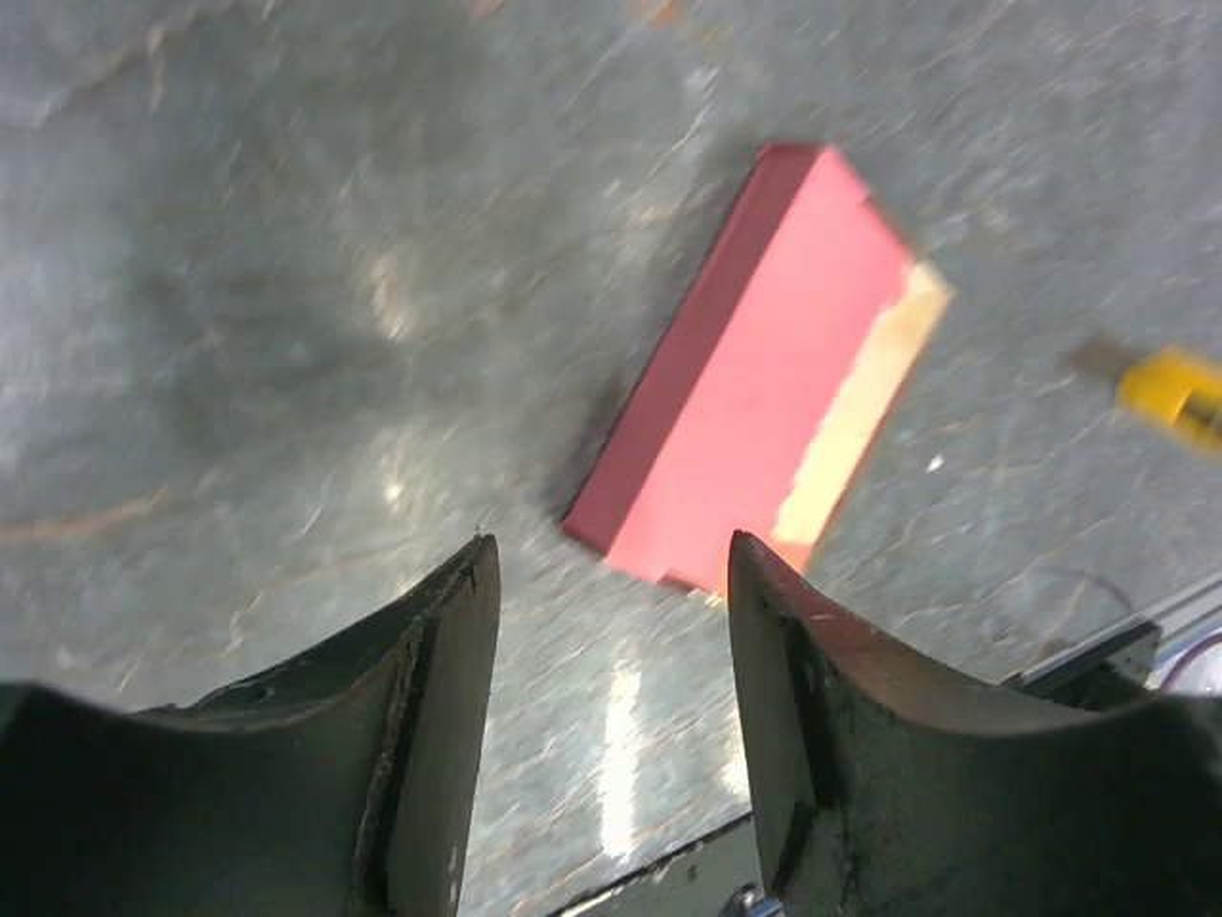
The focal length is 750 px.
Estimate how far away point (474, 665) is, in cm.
11.5
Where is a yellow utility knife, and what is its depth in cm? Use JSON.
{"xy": [1169, 386], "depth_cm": 21.8}
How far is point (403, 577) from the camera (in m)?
0.199
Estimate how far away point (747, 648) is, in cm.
12.2
